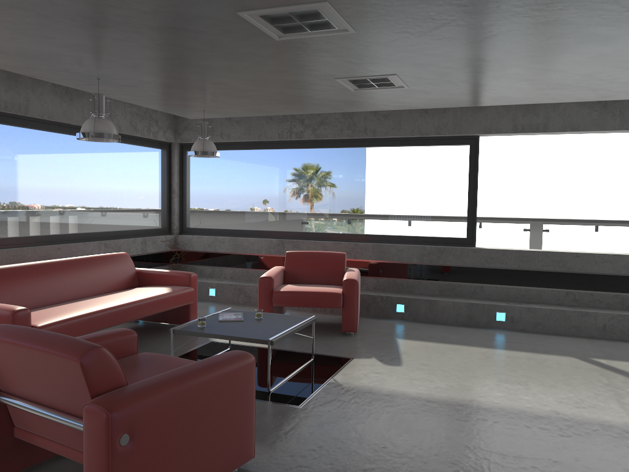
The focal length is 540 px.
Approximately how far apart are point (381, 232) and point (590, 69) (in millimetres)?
3919

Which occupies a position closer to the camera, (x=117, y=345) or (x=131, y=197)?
(x=117, y=345)

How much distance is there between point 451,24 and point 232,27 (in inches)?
54.0

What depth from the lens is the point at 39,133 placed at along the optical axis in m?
6.50

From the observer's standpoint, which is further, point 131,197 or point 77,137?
point 131,197

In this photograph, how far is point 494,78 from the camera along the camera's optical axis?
4.75 meters

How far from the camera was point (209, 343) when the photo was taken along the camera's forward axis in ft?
19.2

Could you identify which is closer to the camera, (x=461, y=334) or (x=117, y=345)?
(x=117, y=345)

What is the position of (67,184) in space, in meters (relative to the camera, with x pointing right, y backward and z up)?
(-3.14, -6.93, 0.66)

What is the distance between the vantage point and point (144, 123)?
8063mm

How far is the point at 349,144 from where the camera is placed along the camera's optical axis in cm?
790

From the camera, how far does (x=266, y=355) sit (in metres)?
5.45

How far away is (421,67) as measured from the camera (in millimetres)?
4429

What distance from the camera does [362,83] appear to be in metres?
5.06

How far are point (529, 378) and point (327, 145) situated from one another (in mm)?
4452

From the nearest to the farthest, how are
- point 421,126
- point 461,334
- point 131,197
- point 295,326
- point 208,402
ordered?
point 208,402, point 295,326, point 461,334, point 421,126, point 131,197

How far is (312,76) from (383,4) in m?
1.81

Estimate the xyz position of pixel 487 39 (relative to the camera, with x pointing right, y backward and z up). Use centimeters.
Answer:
(115, -363, 131)

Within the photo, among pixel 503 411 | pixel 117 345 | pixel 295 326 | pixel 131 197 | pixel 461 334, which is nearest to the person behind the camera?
pixel 117 345

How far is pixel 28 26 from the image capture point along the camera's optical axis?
3.53m

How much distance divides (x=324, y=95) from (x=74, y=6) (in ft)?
9.54

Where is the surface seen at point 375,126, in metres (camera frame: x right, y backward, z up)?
(0.86, -7.62, 1.53)

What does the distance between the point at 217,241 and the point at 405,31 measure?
5.72 meters
